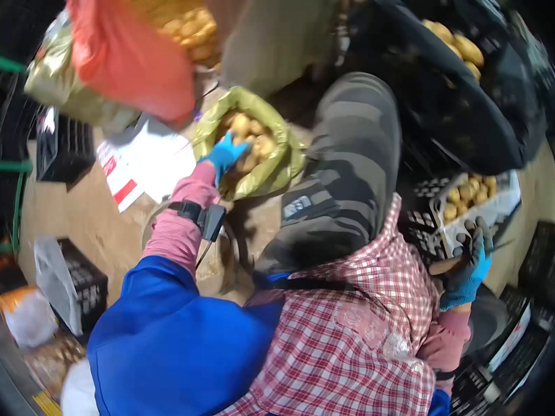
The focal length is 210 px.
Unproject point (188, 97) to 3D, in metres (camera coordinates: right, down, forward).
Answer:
(-0.342, -0.432, 0.700)

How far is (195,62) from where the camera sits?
62.2cm

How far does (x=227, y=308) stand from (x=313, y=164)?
0.748 feet

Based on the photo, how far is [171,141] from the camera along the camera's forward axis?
756 mm

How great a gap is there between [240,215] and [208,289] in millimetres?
317

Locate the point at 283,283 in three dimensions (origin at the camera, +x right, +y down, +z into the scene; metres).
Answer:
(0.014, 0.149, 0.403)

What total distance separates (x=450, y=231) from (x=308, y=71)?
71.6 cm

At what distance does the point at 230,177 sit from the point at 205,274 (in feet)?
1.325

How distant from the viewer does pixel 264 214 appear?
0.724 meters

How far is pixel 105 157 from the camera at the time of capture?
2.581ft

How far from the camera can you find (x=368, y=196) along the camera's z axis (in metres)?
0.298

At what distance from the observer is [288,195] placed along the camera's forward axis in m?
0.366

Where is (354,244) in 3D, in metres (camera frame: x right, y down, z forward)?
(0.125, 0.059, 0.328)

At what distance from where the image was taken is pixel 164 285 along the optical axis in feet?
0.666

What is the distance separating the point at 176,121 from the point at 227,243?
1.746 feet

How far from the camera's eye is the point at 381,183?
0.295 meters

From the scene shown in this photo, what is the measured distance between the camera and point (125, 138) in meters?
0.766
